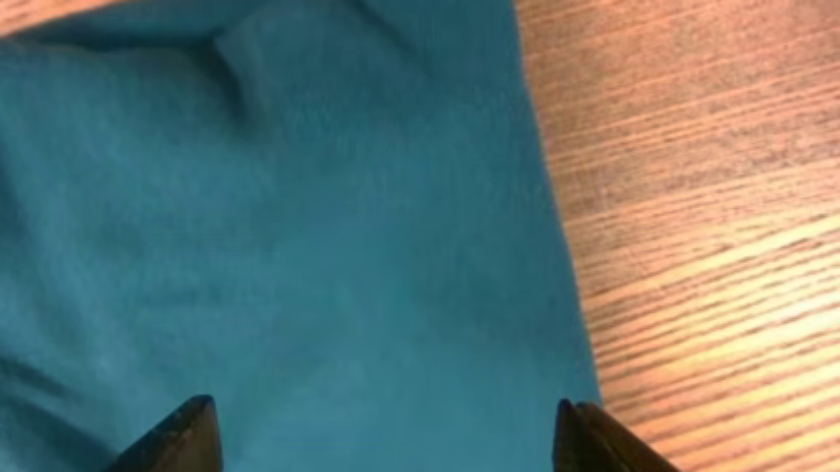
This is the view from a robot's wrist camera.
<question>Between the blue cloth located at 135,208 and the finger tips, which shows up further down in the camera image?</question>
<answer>The finger tips are further down in the camera image.</answer>
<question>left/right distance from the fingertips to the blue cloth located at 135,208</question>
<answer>7.4 centimetres to the left, approximately.</answer>
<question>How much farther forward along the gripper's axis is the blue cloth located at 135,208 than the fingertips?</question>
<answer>Close to 9.0 centimetres.</answer>
